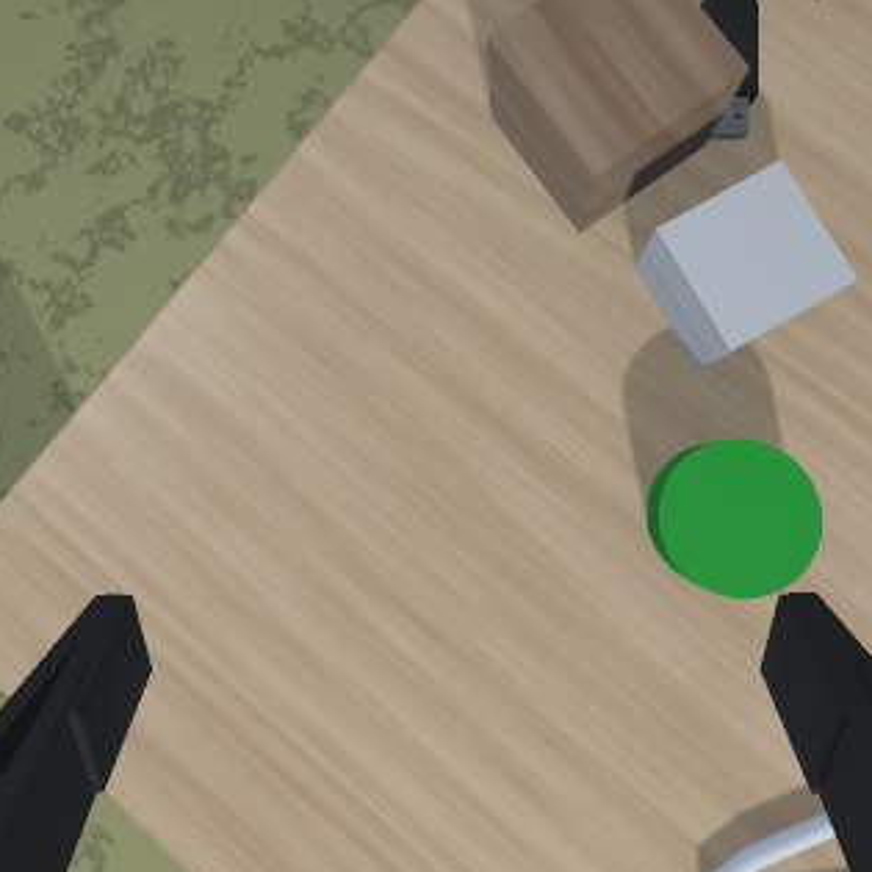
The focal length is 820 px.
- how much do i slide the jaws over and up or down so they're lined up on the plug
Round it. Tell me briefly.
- Slide 9 cm right and 5 cm up.
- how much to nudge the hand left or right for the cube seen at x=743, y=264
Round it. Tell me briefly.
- Roughly 8 cm right for the cube seen at x=743, y=264.
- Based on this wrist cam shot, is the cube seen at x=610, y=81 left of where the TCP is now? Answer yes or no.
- no
